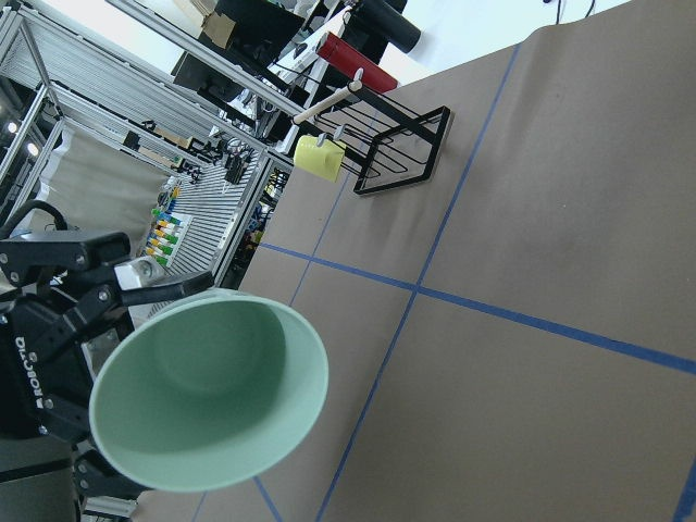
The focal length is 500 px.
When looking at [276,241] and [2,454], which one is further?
[276,241]

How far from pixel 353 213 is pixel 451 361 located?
460 mm

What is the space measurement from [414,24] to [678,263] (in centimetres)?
118.7

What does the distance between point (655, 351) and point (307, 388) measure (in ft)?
1.098

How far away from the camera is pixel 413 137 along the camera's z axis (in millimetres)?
900

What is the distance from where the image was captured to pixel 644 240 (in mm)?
452

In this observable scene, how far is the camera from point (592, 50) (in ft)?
1.994

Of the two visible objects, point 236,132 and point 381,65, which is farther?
point 236,132

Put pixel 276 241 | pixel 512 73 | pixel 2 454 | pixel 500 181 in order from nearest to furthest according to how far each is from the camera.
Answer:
pixel 2 454, pixel 500 181, pixel 512 73, pixel 276 241

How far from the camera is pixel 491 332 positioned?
56.2 cm

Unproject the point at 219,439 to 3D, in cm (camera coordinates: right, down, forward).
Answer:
(-5.4, 7.6, 20.9)

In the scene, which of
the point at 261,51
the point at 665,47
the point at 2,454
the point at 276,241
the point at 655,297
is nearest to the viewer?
the point at 2,454

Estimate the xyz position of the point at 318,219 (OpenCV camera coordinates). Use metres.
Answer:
(-0.068, -0.091, 1.137)

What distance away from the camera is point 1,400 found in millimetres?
264

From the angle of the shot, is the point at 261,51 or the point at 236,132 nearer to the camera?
the point at 236,132

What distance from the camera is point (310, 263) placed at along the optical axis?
3.512ft

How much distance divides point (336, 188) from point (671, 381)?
820 mm

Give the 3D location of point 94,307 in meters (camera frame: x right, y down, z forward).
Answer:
(-0.116, 0.022, 0.229)

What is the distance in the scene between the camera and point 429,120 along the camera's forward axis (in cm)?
86.9

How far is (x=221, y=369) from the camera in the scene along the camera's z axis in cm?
24.5

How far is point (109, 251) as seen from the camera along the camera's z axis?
236 mm

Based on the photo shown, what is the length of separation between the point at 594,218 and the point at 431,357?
0.251m

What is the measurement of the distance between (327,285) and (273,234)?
1.459 feet
